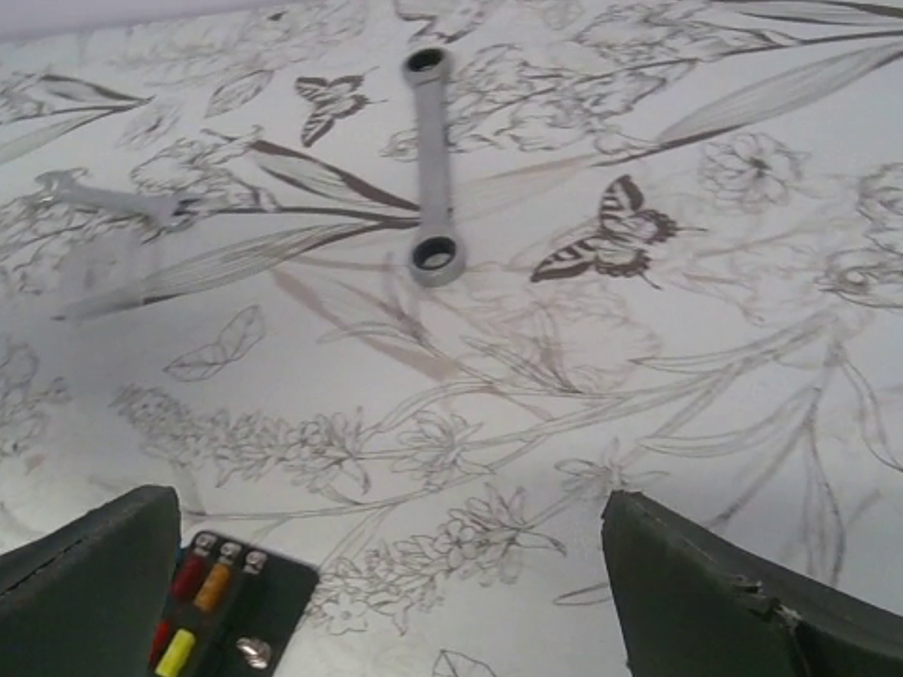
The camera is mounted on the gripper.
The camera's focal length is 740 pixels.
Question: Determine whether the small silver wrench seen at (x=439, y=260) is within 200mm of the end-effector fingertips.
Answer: No.

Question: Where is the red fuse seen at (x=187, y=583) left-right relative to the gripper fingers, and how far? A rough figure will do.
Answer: 9cm to the left.

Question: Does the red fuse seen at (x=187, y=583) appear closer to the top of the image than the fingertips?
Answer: No.

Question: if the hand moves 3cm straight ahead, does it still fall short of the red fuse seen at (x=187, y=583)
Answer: Yes.

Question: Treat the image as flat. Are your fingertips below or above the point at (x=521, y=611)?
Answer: Above.

